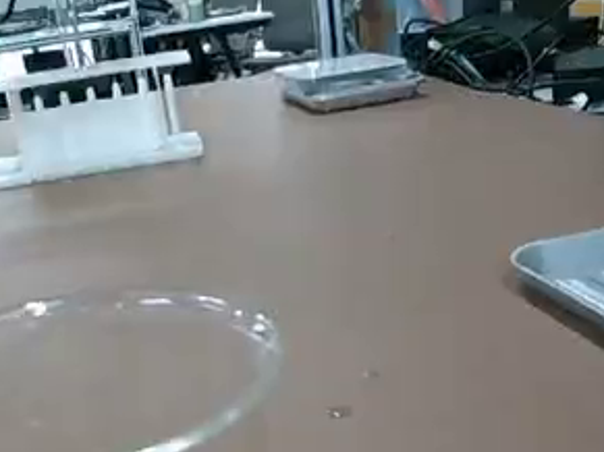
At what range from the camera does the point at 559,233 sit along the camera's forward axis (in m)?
0.482

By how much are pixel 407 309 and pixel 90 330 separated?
8.86 inches

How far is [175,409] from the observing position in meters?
0.196

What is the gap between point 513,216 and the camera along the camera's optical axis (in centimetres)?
52.2

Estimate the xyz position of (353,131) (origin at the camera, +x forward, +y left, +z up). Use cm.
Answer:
(86.2, -5.1, 9.5)

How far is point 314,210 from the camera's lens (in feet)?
1.937

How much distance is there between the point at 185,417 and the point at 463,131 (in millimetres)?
639

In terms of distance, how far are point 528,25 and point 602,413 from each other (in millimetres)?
893

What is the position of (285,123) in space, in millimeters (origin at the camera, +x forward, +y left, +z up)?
(953, 22, 116)

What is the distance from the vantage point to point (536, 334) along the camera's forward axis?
0.357 m

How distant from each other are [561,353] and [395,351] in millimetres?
68

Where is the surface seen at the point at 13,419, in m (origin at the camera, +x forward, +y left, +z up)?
(0.182, 0.069, -0.046)

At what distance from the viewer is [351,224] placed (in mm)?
547

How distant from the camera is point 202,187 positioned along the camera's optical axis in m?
0.697

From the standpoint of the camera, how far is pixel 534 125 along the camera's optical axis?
0.785m

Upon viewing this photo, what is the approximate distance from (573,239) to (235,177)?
1.171 feet

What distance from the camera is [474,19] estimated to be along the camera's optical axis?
120.4 centimetres

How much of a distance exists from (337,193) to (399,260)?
0.552ft
